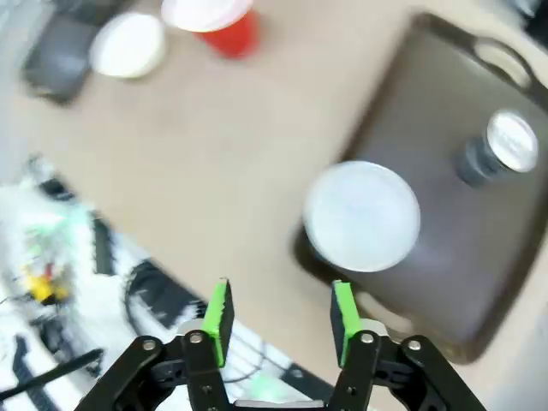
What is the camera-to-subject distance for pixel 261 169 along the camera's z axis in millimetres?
397

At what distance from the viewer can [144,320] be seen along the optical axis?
60.4 cm

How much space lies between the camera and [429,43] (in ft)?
1.14

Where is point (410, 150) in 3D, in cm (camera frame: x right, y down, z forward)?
(16.3, -7.6, 35.4)

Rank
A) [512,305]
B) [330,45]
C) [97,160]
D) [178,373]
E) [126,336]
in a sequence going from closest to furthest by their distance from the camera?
[178,373] → [512,305] → [330,45] → [97,160] → [126,336]

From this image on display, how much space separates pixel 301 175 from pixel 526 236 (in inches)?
12.32

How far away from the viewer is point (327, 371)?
1.210 ft

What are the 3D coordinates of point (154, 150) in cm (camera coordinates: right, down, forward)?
(-18.6, -9.3, 43.5)

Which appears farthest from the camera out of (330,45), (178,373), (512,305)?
(330,45)

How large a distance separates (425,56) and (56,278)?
923 mm

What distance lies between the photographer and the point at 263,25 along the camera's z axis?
40.2 cm

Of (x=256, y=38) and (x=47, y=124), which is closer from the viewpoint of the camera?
(x=256, y=38)

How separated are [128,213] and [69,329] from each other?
1.629ft

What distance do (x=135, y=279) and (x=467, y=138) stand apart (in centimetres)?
63.4

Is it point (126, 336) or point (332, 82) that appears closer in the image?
point (332, 82)

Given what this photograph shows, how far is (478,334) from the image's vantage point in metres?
0.32

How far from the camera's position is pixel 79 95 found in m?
0.48

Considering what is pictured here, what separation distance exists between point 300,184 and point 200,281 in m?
0.19

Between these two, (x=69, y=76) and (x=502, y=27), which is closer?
(x=502, y=27)

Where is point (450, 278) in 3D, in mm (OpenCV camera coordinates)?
(213, 82, 337)

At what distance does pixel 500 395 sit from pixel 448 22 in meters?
0.52

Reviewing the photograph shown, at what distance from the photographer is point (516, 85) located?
317mm

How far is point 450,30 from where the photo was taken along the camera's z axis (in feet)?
1.06
